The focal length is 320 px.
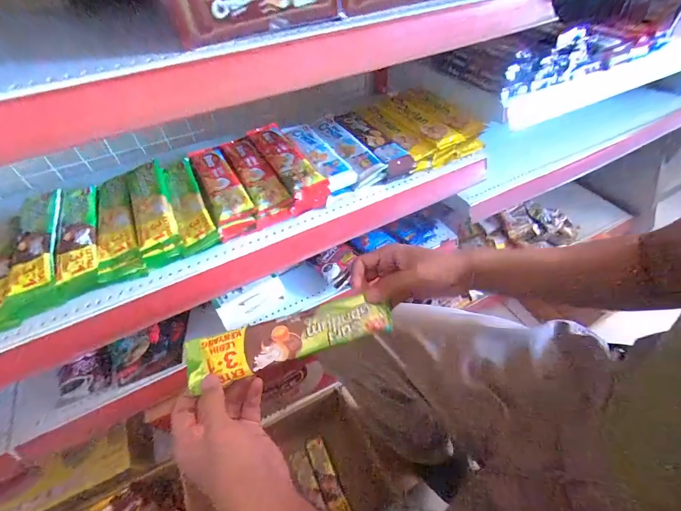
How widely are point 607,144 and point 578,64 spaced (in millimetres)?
397

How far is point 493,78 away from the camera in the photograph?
1.727 ft

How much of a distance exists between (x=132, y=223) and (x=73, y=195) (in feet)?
0.46

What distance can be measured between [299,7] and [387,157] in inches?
10.04

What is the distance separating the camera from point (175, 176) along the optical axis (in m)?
0.53

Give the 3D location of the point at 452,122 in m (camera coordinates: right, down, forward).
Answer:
(0.198, -0.235, 0.572)

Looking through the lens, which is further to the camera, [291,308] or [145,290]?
[291,308]

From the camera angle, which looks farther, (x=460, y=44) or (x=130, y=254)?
(x=130, y=254)

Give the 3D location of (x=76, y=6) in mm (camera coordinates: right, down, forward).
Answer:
(-324, -306, 396)

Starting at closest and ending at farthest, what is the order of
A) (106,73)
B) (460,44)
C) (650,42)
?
(106,73), (460,44), (650,42)

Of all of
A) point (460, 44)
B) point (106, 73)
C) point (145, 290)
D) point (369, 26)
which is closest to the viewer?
point (106, 73)

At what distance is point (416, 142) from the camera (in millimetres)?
551

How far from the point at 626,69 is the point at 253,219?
2.467 ft

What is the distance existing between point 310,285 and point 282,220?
0.21 metres

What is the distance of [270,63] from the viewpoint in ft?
1.08

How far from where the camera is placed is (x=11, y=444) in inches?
19.53

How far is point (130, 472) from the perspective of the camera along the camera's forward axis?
0.63 metres

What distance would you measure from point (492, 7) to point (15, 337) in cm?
67.6

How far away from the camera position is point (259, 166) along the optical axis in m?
0.51

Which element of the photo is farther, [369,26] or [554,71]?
[554,71]

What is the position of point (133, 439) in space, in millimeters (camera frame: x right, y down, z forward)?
(-417, 371, 651)

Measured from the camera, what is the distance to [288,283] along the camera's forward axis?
647 mm

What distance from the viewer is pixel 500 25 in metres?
0.37
